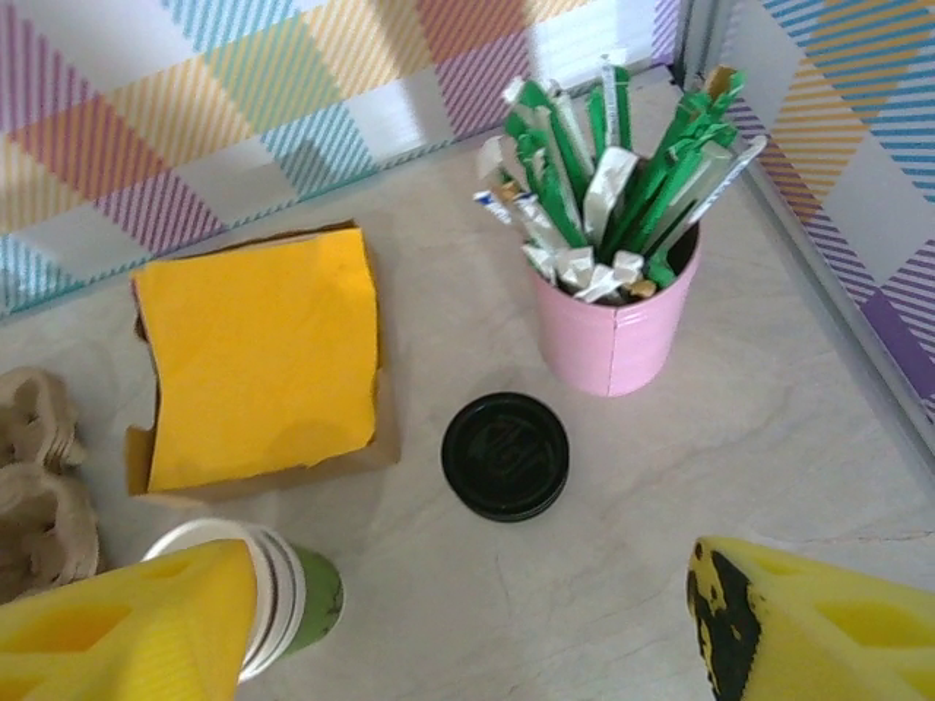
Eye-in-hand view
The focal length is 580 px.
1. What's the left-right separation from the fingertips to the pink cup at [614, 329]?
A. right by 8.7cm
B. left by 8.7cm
A
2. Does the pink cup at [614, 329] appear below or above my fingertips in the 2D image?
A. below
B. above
B
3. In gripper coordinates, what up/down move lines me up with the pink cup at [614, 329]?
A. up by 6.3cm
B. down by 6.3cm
B
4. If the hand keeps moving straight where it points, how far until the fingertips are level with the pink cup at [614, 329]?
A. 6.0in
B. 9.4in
B
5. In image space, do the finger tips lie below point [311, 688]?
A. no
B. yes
A
